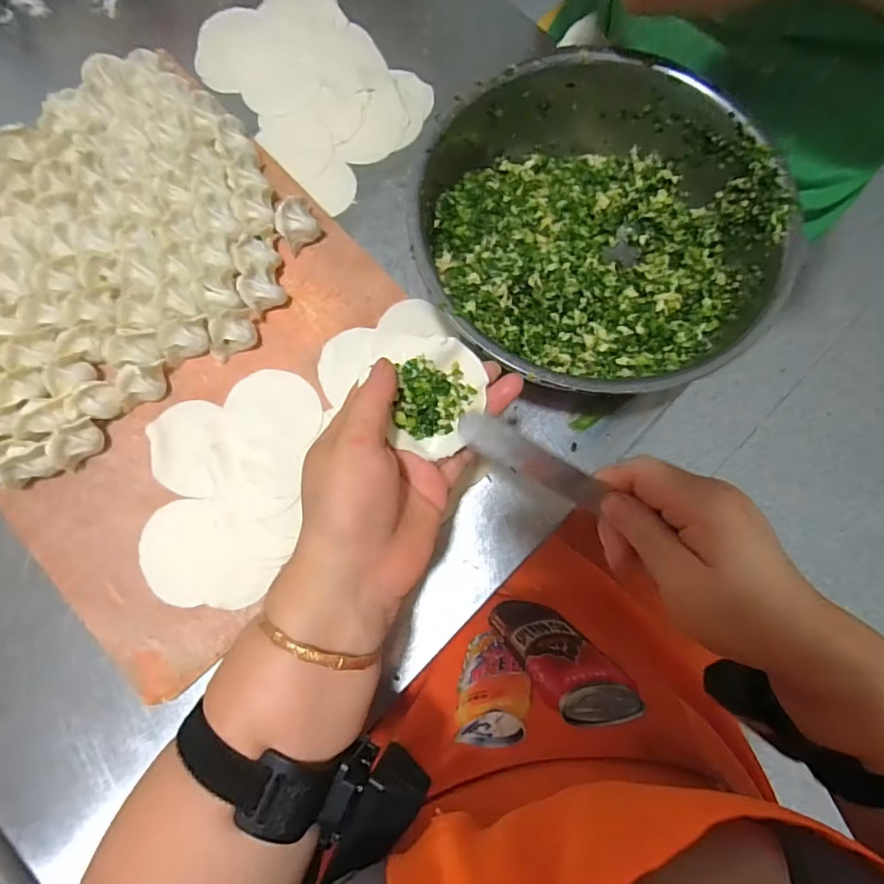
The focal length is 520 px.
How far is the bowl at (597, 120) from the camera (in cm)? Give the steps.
Edges: (408, 220), (801, 220)
Real size ≈ 31.7 cm
Apparent size = 801 - 408 = 393 px
Distance from the camera = focal length × real size / apparent size = 520 × 31.7 / 393 = 41.9 cm
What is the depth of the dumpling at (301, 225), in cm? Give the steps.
Edges: (279, 199), (309, 245)
Real size ≈ 4.7 cm
Apparent size = √((309 - 279)² + (245 - 199)²) = 55 px
Distance from the camera = focal length × real size / apparent size = 520 × 4.7 / 55 = 44.4 cm
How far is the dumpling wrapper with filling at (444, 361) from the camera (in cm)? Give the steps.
Edges: (433, 336), (433, 461)
Real size ≈ 7.3 cm
Apparent size = 461 - 336 = 125 px
Distance from the camera = focal length × real size / apparent size = 520 × 7.3 / 125 = 30.4 cm
